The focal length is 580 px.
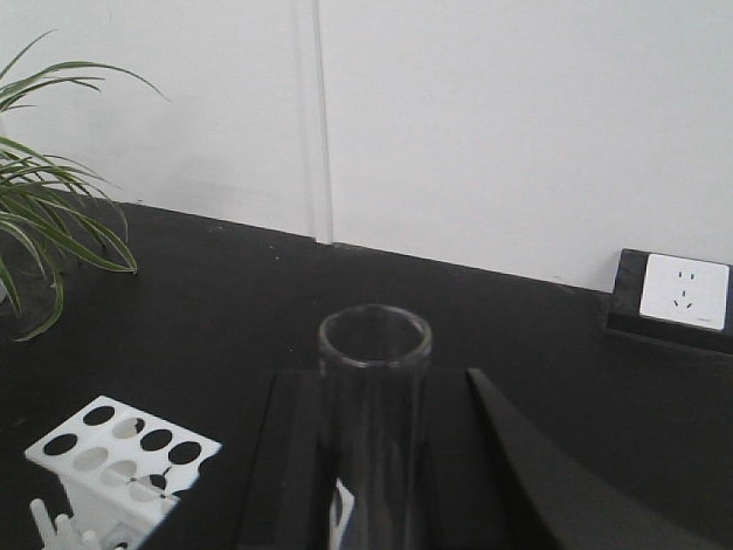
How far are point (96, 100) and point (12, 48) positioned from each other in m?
0.207

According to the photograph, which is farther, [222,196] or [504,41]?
[222,196]

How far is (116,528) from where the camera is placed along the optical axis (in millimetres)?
413

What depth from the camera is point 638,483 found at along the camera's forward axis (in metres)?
0.504

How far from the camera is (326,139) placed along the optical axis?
85.8 cm

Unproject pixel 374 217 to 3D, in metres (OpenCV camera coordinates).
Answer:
(0.013, -0.090, 0.884)

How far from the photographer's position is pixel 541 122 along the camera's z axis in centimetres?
71.2

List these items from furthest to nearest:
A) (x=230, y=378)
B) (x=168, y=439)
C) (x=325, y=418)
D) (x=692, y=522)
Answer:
1. (x=230, y=378)
2. (x=692, y=522)
3. (x=168, y=439)
4. (x=325, y=418)

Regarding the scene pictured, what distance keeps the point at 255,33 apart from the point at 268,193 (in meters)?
0.248

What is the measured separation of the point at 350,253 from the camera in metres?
0.899

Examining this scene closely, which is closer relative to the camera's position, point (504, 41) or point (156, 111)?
point (504, 41)

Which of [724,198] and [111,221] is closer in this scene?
[724,198]

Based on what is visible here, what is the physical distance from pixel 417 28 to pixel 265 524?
0.743 metres

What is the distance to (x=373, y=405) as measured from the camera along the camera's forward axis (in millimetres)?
92

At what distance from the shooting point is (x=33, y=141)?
1.152 meters

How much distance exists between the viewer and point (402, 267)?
2.808 ft

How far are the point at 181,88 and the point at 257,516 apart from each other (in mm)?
965

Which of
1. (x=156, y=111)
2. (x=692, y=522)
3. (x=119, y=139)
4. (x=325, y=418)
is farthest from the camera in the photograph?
(x=119, y=139)

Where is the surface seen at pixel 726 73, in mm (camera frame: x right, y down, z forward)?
(380, -213, 607)

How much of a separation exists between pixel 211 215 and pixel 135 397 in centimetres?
47.6

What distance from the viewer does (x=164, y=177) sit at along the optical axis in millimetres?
1043

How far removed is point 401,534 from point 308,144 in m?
0.821

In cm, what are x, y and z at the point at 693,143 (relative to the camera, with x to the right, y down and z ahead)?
(36.8, -14.8, 65.0)
